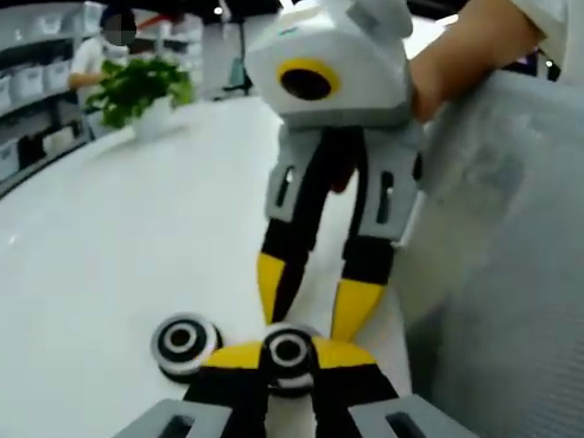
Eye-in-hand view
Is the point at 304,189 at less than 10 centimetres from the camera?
no
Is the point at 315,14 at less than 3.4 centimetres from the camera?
no
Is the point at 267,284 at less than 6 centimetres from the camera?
no
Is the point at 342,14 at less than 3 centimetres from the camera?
no
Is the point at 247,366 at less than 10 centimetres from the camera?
yes
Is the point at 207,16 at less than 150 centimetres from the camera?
no
